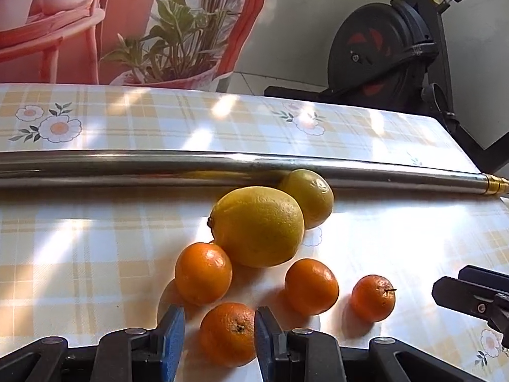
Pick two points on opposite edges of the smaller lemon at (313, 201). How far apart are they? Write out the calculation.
True size ≈ 4.6 cm
Endpoints: (293, 170), (326, 220)
Apparent size = √((326 − 293)² + (220 − 170)²) = 60 px
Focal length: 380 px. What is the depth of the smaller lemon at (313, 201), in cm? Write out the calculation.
Distance = focal length × true size / apparent size = 380 × 4.6 / 60 = 29.1 cm
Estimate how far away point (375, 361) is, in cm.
8.6
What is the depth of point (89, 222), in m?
0.26
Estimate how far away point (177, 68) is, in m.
0.84
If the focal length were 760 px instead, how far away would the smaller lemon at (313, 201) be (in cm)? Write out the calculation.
Distance = focal length × true size / apparent size = 760 × 4.6 / 60 = 58.3 cm
